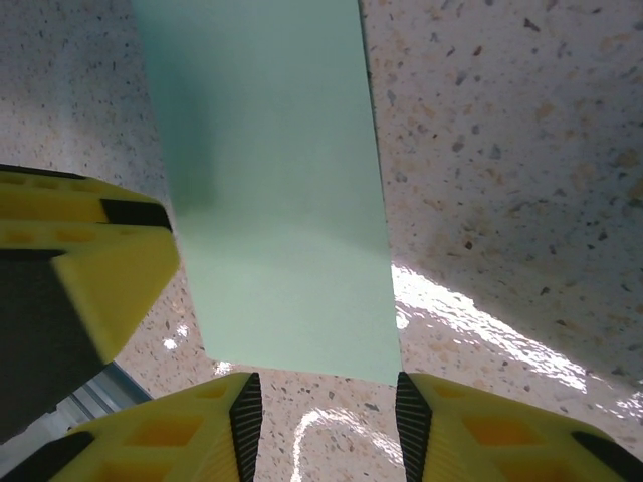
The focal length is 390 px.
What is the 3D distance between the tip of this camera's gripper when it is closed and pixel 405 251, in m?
0.049

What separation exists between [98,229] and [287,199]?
0.061 m

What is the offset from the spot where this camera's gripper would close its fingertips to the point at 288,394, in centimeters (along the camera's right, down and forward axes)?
(-1.6, 3.0, 7.6)

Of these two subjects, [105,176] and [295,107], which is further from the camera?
[105,176]

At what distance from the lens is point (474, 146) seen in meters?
0.102

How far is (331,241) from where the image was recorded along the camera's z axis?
0.136m

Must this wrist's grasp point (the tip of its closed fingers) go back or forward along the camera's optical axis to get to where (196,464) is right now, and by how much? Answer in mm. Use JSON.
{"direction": "back", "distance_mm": 39}

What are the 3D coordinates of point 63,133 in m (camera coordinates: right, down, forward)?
(-0.152, -0.066, 0.229)

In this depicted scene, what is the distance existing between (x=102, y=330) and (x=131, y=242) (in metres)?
0.026

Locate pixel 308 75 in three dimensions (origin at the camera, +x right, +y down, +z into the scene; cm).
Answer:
(-0.4, -5.4, 12.6)

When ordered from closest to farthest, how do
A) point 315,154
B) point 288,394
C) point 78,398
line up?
1. point 315,154
2. point 288,394
3. point 78,398

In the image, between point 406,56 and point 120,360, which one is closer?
point 406,56

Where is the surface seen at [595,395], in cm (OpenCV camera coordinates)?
(7.0, 3.9, 10.0)

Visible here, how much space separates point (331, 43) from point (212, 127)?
6.2 cm

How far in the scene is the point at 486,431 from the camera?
0.070 metres

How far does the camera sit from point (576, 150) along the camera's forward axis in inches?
3.53

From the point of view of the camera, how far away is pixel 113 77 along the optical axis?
0.615ft

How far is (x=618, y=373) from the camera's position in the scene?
0.096m

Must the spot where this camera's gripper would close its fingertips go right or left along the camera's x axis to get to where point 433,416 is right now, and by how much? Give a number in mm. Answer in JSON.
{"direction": "right", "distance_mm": 18}

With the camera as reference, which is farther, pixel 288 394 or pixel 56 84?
pixel 56 84

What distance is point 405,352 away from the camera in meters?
0.130

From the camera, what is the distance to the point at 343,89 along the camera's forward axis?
0.120m

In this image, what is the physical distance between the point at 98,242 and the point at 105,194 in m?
0.037

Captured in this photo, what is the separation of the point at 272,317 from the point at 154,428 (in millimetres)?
95

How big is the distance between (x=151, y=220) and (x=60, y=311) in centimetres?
5.0

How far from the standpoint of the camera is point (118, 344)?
111mm

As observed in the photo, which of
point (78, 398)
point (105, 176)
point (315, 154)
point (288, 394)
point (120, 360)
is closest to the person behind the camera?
point (315, 154)
